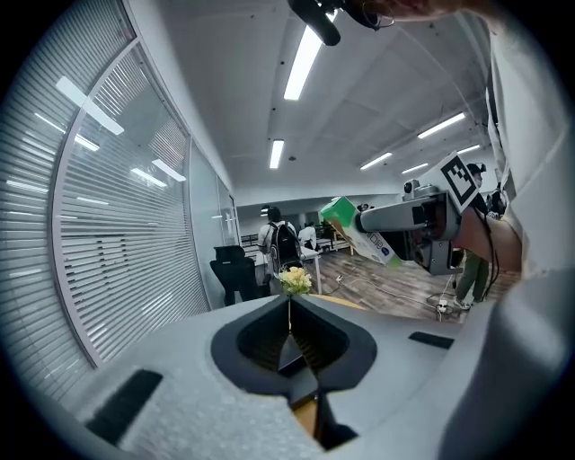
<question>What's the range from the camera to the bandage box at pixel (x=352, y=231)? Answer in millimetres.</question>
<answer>155 mm.</answer>
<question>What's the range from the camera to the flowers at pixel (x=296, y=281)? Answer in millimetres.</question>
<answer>518 mm.</answer>
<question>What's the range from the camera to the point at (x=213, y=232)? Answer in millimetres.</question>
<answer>1838 mm.</answer>
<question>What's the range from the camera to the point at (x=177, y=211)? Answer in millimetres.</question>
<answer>931 mm.</answer>
